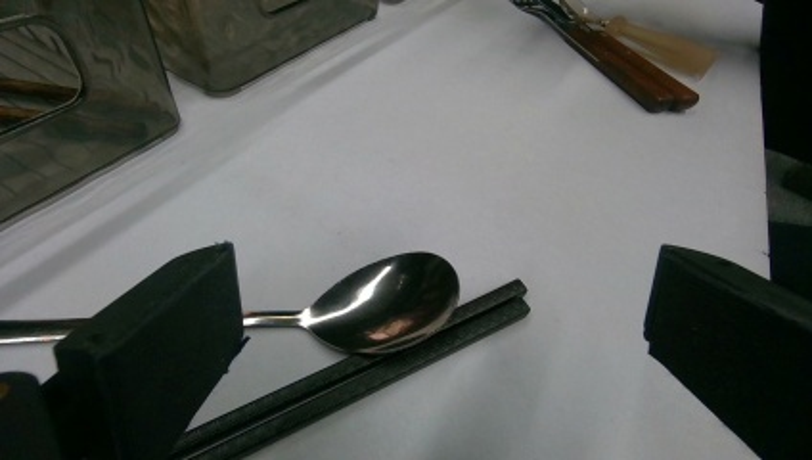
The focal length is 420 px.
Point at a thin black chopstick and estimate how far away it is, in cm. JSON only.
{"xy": [257, 424], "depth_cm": 11.9}
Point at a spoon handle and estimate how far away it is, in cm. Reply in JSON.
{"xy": [29, 330], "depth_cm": 12.9}
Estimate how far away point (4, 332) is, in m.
0.127
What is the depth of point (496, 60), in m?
0.285
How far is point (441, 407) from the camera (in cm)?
13.0
